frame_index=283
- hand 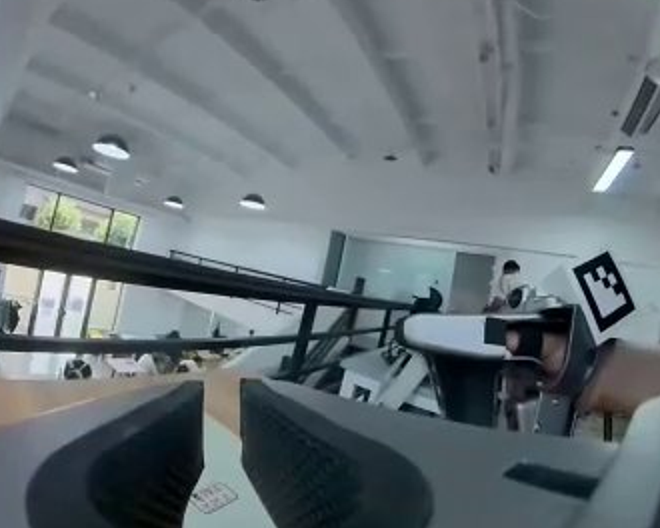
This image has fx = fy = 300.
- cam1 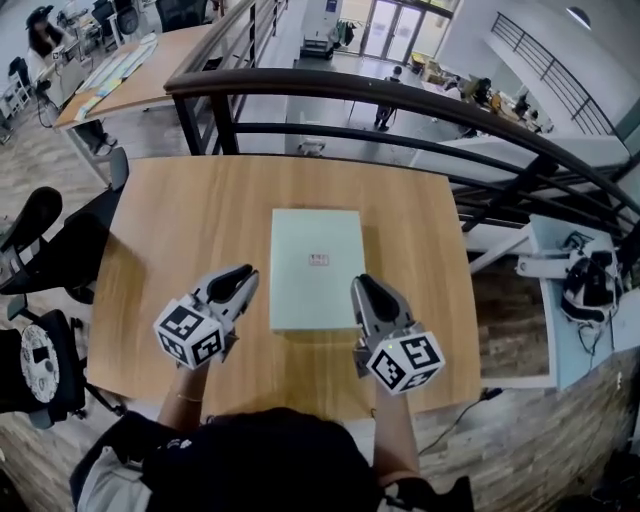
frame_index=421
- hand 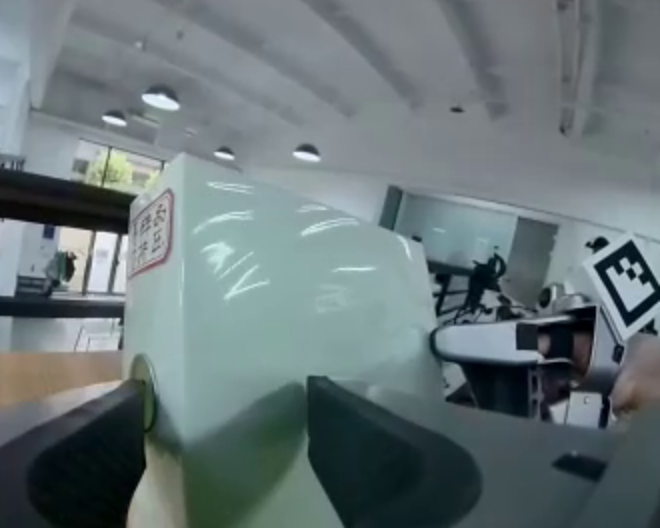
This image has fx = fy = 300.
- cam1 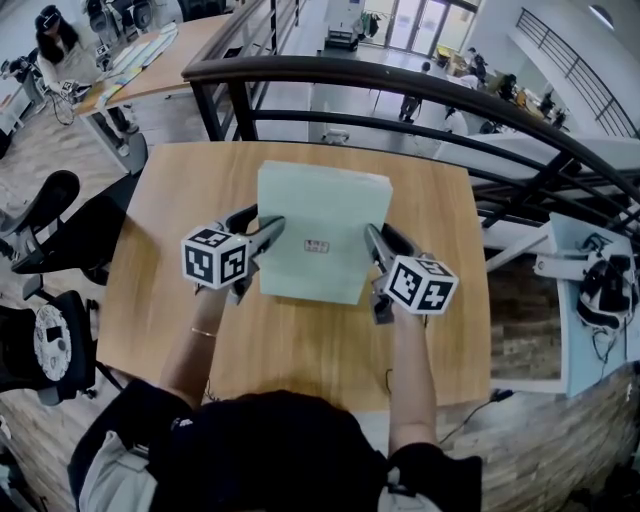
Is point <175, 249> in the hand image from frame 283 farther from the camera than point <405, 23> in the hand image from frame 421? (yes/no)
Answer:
Yes
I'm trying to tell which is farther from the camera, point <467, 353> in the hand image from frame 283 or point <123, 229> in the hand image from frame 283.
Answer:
Point <123, 229> in the hand image from frame 283
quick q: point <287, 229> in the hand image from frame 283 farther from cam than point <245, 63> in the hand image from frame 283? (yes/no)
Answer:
Yes
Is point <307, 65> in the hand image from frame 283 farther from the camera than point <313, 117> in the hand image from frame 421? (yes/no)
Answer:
No
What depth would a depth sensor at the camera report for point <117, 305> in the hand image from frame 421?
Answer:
0.54 m
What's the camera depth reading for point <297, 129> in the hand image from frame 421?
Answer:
7.32 m
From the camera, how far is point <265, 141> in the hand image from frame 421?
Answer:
7.78 m
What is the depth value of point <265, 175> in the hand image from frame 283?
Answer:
7.39 m
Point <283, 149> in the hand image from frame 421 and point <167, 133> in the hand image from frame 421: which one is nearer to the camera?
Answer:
Point <167, 133> in the hand image from frame 421
